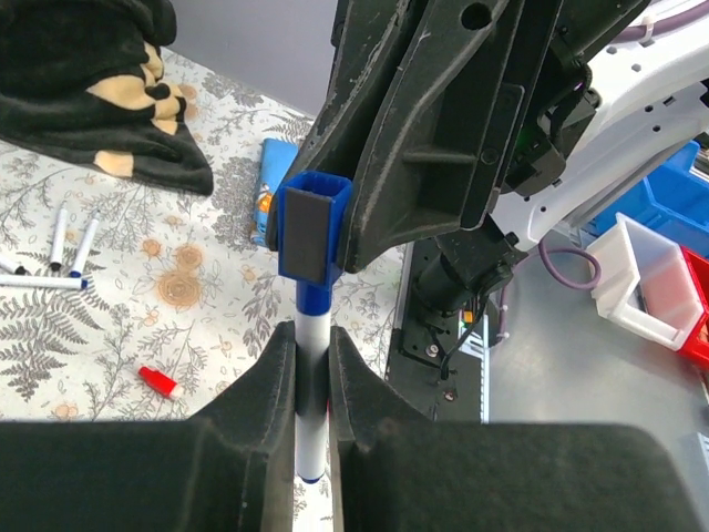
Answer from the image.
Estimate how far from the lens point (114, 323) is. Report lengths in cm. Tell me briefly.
Roughly 42.4cm from the viewpoint.
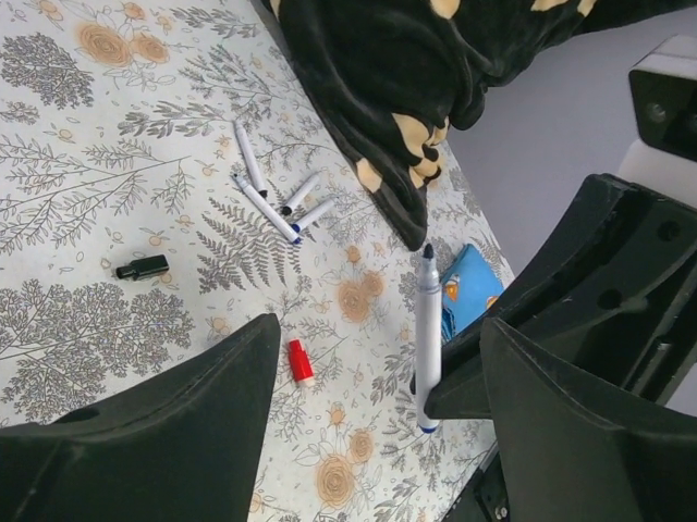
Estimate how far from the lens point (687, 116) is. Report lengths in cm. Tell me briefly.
Roughly 16.7cm from the viewpoint.
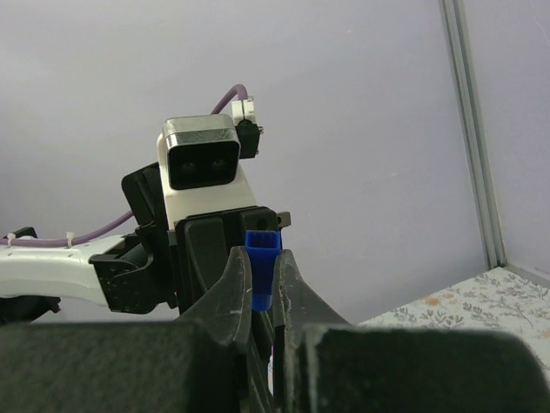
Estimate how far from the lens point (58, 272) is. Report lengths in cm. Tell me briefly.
Roughly 37.6cm from the viewpoint.
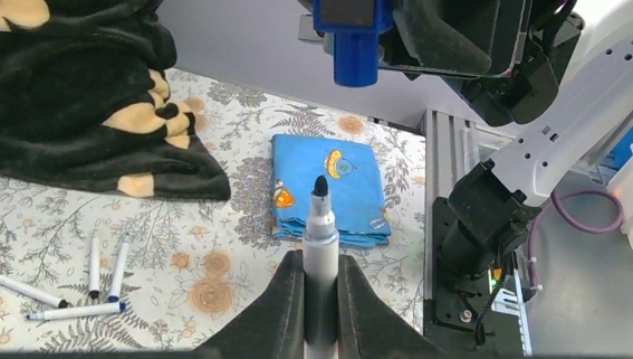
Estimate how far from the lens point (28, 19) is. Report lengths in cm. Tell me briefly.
Roughly 50.6cm from the viewpoint.
